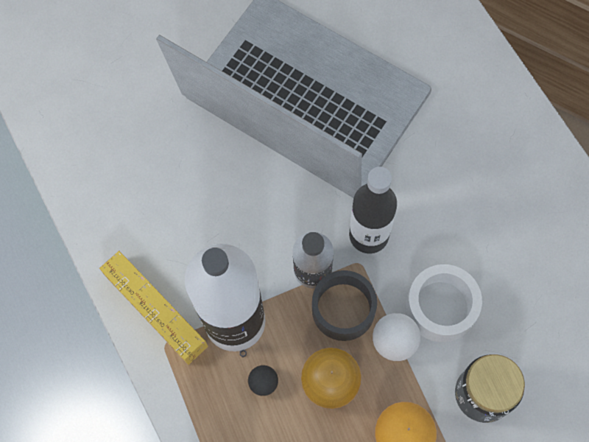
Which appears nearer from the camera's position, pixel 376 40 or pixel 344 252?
pixel 344 252

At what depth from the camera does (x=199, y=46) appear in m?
1.53

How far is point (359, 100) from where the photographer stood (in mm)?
1482

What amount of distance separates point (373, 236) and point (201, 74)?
1.077 feet

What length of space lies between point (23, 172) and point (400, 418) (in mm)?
1193

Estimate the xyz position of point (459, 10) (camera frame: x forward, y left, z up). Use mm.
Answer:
(1544, -266, 340)

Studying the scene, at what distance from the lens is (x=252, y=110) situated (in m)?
1.33

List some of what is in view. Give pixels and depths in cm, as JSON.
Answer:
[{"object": "ball", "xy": [396, 337], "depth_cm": 130.5}, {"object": "jar", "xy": [489, 388], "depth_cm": 124.9}]

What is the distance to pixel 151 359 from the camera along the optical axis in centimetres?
136.8

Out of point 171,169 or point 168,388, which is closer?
point 168,388

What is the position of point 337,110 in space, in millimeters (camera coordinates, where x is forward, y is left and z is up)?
(1477, -67, 171)

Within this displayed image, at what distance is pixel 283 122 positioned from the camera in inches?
51.14

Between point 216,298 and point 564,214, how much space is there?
587mm

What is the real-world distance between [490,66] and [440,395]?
52.8cm

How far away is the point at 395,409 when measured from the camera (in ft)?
4.18

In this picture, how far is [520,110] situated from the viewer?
4.871ft

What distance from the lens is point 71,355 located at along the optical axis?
1.99 m

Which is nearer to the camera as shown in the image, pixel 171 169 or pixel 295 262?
pixel 295 262
